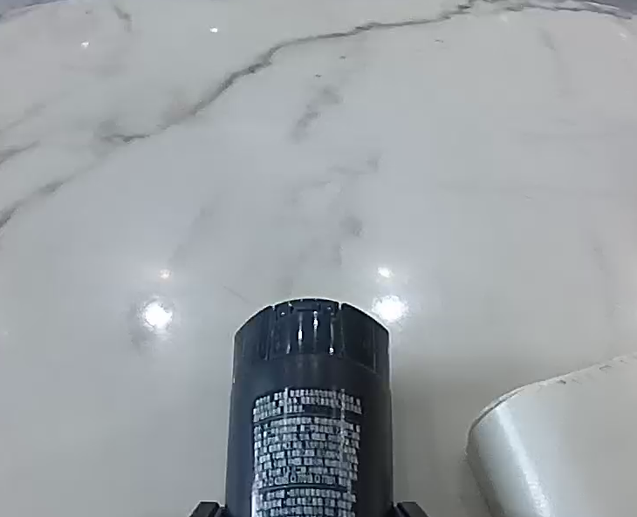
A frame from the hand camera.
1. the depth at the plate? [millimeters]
No plate in this image.
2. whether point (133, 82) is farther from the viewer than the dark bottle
Yes.
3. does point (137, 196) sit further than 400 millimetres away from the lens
No.
